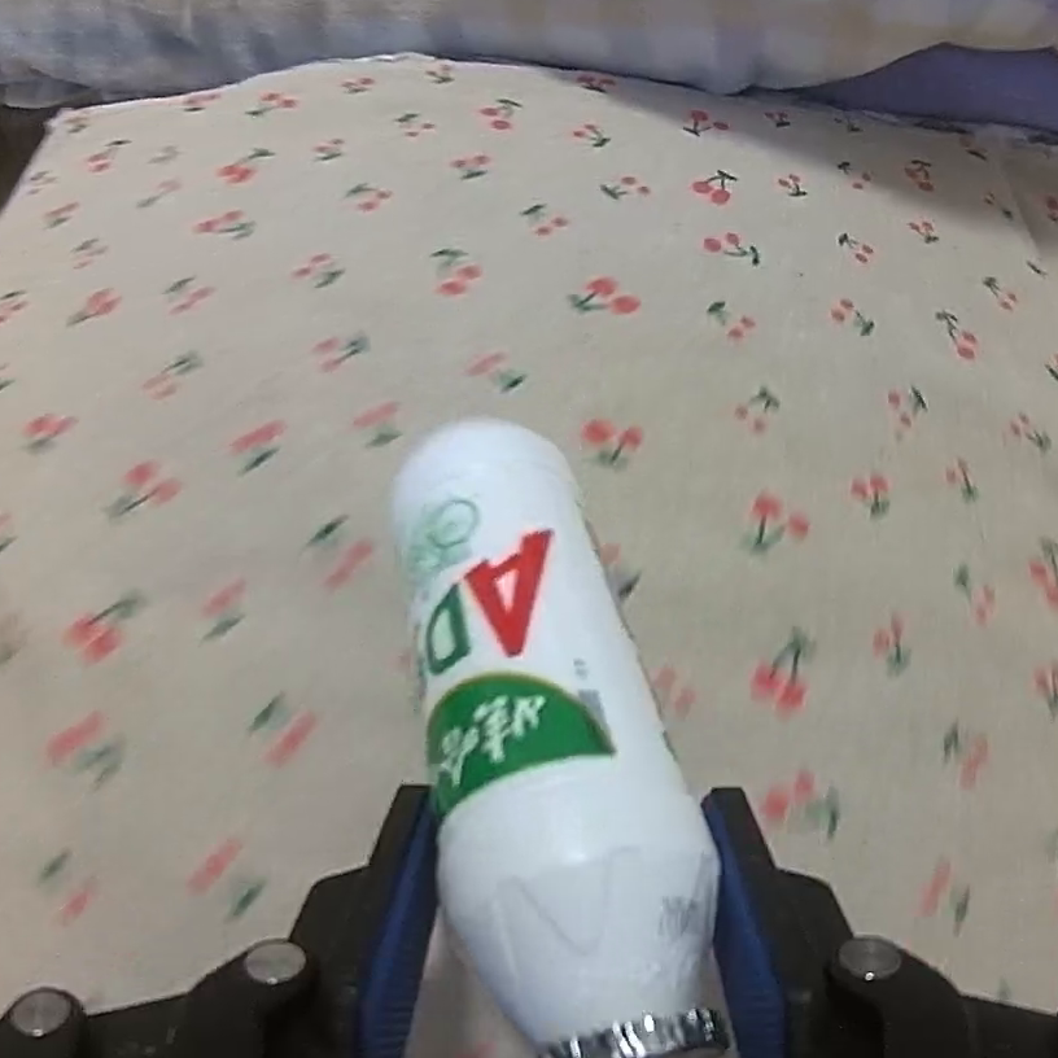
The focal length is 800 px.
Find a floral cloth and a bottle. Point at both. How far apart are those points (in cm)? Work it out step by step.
Floral cloth: at (1014, 549), depth ~ 18.9 cm
Bottle: at (575, 858), depth ~ 8.6 cm
Difference across the image ~ 12.6 cm
Depth difference = 18.9 - 8.6 = 10.3 cm
Distance = sqrt(difference across the image**2 + depth difference**2) = sqrt(12.6**2 + 10.3**2) = 16.3 cm
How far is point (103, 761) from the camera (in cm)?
14.6
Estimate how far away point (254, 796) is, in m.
0.148
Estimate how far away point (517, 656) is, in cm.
10.3
